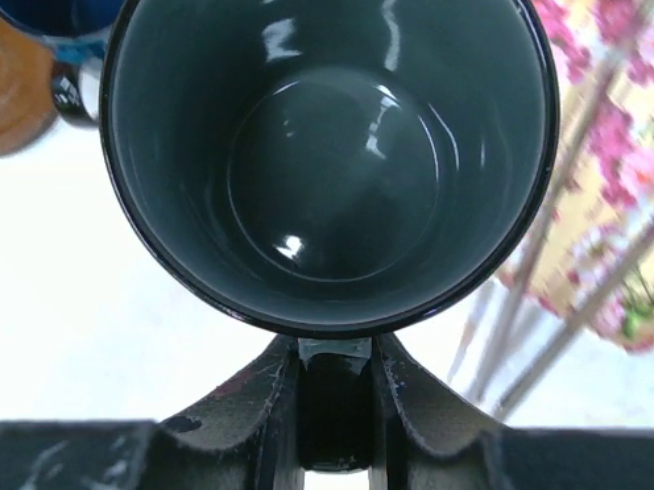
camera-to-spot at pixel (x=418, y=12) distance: 11.8cm
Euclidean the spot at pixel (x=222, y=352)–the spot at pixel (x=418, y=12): 25.1cm
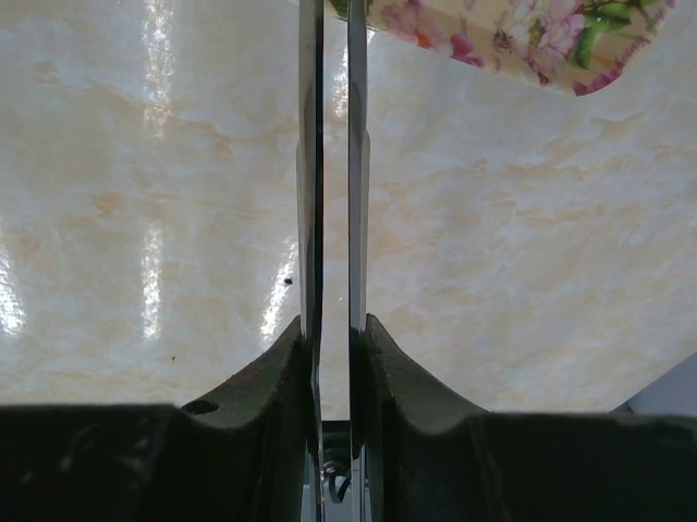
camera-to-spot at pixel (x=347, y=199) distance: 20.8cm
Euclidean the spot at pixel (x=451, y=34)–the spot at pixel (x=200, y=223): 13.8cm
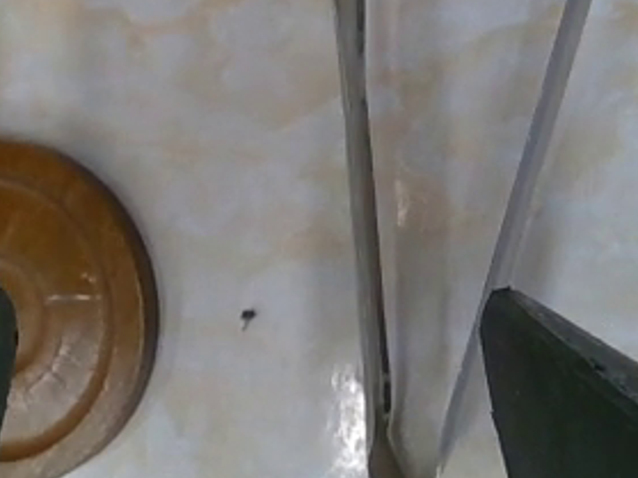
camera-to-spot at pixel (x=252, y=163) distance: 26.3cm
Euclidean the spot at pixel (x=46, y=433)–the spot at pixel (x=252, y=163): 10.4cm
